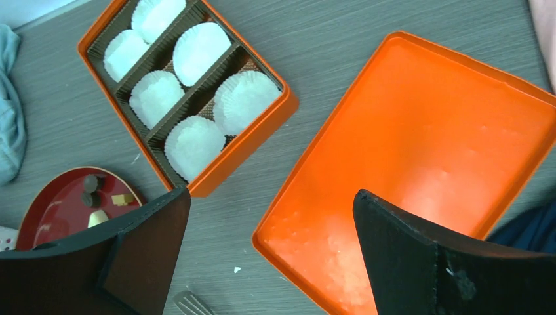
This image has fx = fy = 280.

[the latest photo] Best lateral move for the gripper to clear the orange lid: left.
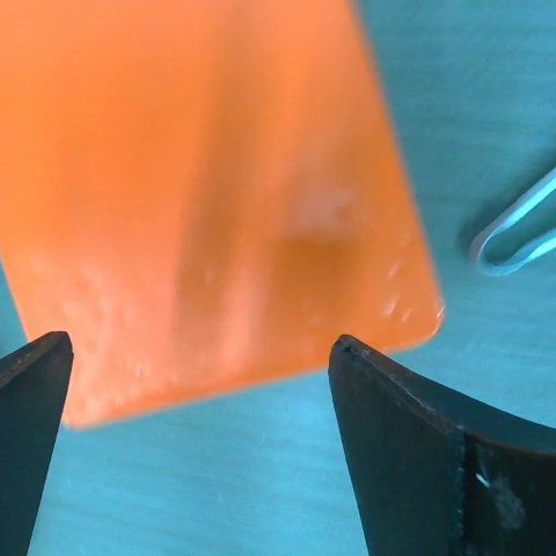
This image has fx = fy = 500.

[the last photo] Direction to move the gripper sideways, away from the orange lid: right.
